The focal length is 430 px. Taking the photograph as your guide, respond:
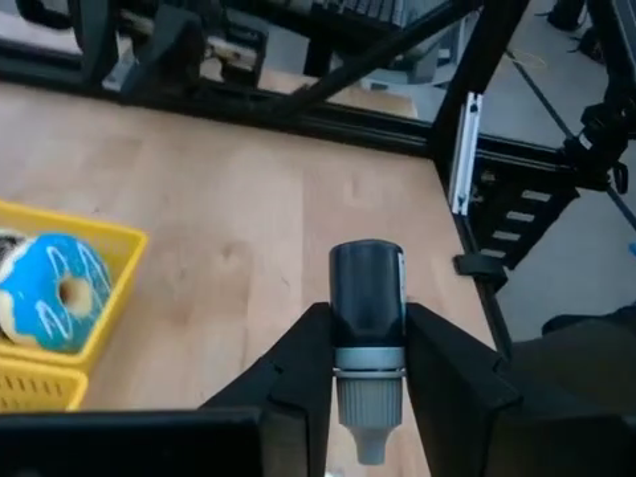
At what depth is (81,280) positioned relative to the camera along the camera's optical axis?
0.294 metres

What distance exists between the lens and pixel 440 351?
77 millimetres

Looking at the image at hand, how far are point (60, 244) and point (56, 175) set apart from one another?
0.188 m

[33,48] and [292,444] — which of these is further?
[33,48]

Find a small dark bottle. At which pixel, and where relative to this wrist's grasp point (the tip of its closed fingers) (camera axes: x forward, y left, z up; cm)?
[367, 318], offset (-1.3, 0.1, 0.2)

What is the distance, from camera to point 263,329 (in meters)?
0.357

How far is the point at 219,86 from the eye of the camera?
591 millimetres

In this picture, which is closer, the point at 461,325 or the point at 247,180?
the point at 461,325

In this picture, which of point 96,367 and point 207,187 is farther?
point 207,187

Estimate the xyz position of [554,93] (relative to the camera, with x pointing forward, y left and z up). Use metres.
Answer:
(2.551, -1.425, 0.873)

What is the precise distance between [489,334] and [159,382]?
0.294 metres

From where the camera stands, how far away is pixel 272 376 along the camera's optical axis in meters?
0.068

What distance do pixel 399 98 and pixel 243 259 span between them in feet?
1.415

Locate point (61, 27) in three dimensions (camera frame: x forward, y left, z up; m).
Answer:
(0.338, 0.201, 0.166)

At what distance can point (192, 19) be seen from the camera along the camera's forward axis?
315mm

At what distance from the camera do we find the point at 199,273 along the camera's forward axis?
38.6 centimetres

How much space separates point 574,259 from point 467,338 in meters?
1.756

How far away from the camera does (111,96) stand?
1.773ft
